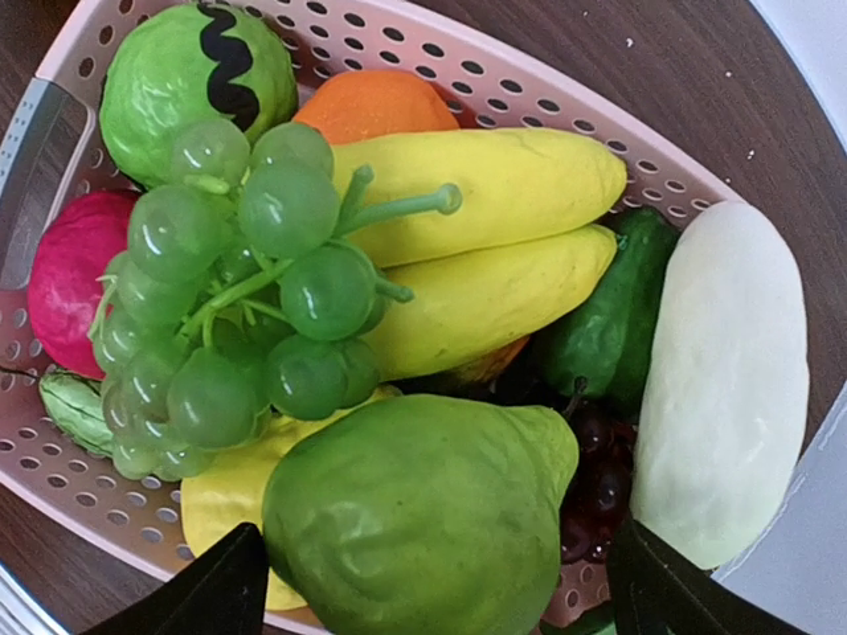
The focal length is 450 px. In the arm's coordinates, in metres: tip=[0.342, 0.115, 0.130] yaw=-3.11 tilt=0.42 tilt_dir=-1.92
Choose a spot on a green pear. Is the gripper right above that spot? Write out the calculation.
Green pear: at (424, 516)
Where the gripper would land: (437, 554)
Error right in the image ≈ -0.005 m
Error up in the image ≈ 0.021 m
Image right, in the arm's axes = (cos(yaw), sin(yaw)) = (cos(-3.11), sin(-3.11)) = (-1.000, -0.032)
Image up, in the arm's axes = (-sin(yaw), cos(yaw)) = (0.032, -1.000)
Move = error right × image right + error up × image up = -0.005 × (-1.000, -0.032) + 0.021 × (0.032, -1.000) = (0.006, -0.021) m
Target = tip + move = (0.342, 0.115) + (0.006, -0.021) = (0.348, 0.094) m
Length of the move = √(0.006² + (-0.021)²) = 0.022 m
Lined up (within 0.02 m)? 0.022 ≥ 0.02, so no
